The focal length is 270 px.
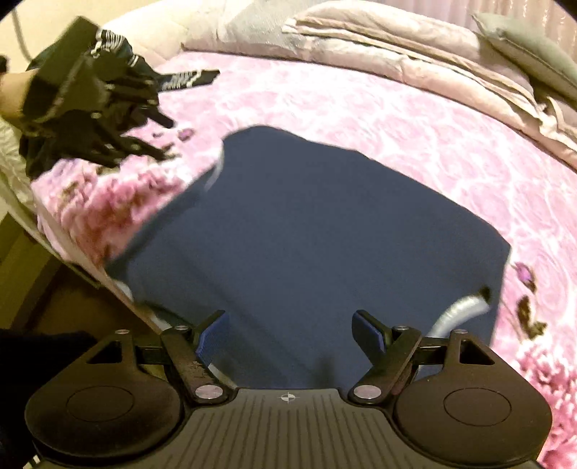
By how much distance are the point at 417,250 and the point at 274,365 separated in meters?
0.197

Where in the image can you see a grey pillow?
[534,47]

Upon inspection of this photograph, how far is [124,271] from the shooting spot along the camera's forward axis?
0.969 feet

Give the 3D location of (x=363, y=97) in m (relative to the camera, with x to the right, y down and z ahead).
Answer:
(0.166, -0.320, 0.490)

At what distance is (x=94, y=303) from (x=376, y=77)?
1253 millimetres

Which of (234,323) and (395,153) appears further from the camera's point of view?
(395,153)

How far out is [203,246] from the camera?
11.93 inches

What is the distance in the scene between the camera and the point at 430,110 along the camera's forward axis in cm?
46.2

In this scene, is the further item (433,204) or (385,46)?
(385,46)

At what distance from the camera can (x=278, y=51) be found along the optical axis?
2.152 ft

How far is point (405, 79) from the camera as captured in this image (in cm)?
53.4

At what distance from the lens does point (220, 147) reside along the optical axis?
16.57 inches

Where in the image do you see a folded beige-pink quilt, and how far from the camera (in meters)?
(397,47), 0.501 meters

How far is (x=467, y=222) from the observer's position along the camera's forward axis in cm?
29.4

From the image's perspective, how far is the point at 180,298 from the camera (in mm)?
270

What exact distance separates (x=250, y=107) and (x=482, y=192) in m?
0.458

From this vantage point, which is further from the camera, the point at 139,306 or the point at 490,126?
the point at 490,126

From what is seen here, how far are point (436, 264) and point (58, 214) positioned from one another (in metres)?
0.639

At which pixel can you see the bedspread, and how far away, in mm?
(397,119), 440 mm

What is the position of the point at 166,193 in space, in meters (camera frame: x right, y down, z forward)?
(-0.179, -0.083, 0.371)
